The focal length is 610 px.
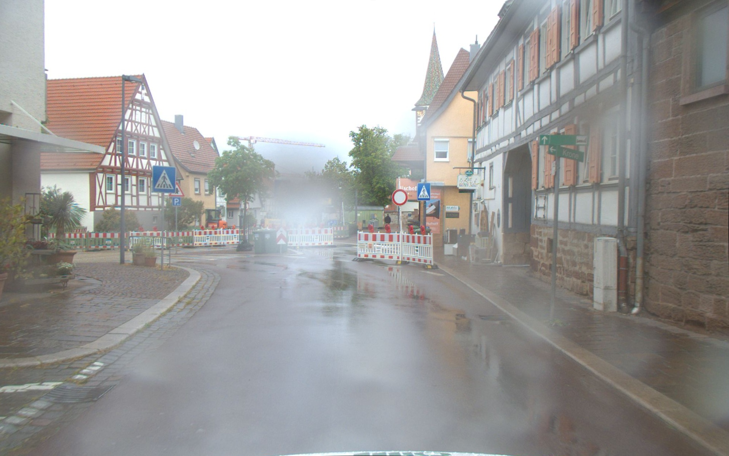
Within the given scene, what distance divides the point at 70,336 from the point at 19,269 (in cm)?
484

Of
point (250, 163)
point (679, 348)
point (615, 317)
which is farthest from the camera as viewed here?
point (250, 163)

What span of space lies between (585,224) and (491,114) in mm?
10645

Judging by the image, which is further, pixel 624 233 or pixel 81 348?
pixel 624 233

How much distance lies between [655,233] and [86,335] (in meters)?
8.46

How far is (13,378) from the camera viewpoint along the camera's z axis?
5.83 metres

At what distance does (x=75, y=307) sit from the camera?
32.6ft

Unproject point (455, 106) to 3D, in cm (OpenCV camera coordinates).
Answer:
(473, -621, 3410)

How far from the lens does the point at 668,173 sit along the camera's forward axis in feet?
31.0

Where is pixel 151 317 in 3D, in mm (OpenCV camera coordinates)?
(-3321, 1352, 9287)

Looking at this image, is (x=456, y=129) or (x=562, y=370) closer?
(x=562, y=370)

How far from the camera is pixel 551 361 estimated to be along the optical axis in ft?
22.6

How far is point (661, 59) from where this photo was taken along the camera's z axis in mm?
9700

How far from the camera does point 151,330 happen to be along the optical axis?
8.49 metres

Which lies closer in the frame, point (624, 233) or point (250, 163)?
point (624, 233)

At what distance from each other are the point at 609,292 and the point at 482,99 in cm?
1597

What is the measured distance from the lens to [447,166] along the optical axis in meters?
34.3

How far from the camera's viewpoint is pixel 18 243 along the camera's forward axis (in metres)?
9.74

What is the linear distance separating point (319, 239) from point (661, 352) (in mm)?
28829

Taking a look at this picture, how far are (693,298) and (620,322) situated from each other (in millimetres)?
1525

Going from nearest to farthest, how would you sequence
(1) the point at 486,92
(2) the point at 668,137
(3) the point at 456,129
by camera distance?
(2) the point at 668,137, (1) the point at 486,92, (3) the point at 456,129

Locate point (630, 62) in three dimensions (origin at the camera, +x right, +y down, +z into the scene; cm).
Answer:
(431, -256, 1018)

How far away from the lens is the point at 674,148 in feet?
30.5
